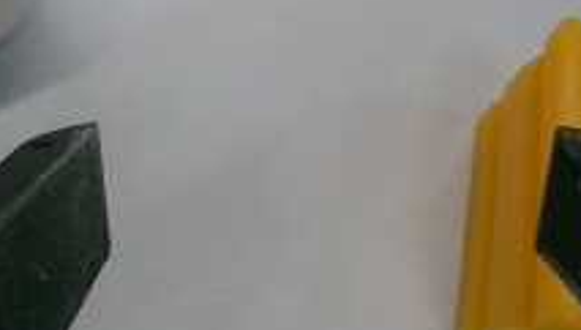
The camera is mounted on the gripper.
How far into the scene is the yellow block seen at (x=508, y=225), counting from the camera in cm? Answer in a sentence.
The depth is 20 cm.
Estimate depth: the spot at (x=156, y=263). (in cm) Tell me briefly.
Roughly 21 cm from the viewpoint.
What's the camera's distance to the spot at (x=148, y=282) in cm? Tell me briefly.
Maybe 20 cm.
